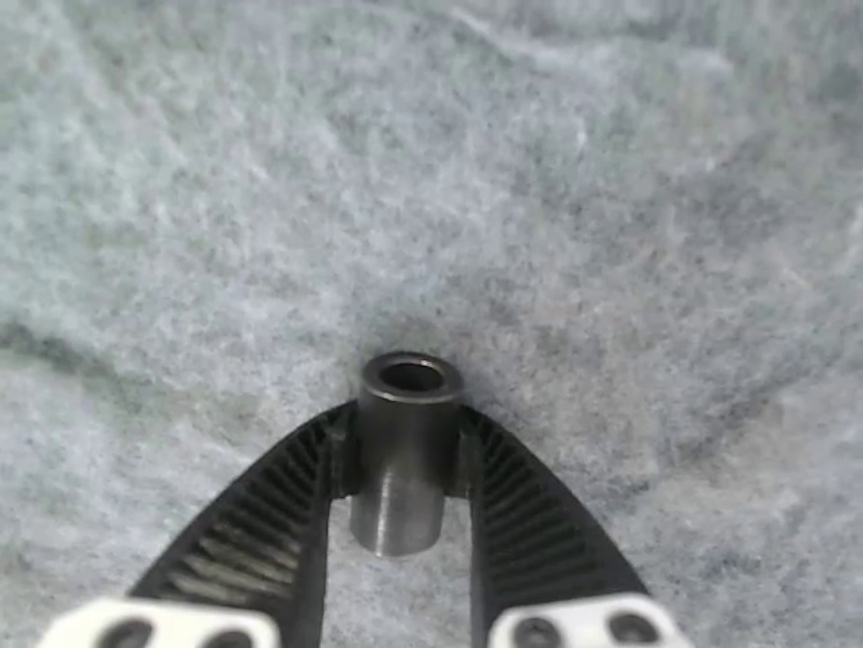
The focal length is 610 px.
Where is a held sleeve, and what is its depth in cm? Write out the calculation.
Pixel: (403, 466)
Edges: (406, 353), (406, 555)
Span in the image = 555 - 353 = 202 px
Physical span ~ 3.8 cm
Distance = focal length * physical span / span in the image = 610 * 3.8 / 202 = 11.5 cm
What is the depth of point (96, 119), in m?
0.097
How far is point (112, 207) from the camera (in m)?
0.102
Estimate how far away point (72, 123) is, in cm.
9.7
